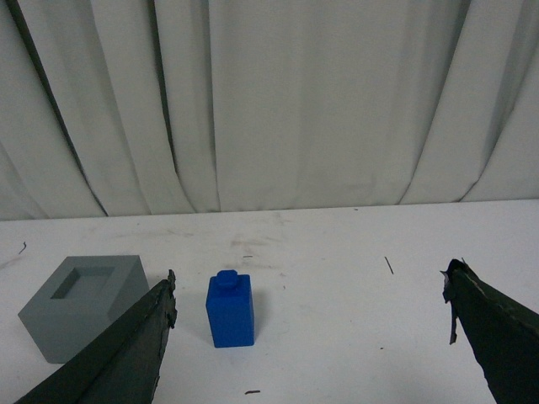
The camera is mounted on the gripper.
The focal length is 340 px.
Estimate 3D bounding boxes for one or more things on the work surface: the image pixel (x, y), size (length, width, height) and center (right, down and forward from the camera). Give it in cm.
- blue block: [229, 300], [4.6, 3.0, 8.8], [-4.1, 12.1, 36.5] cm

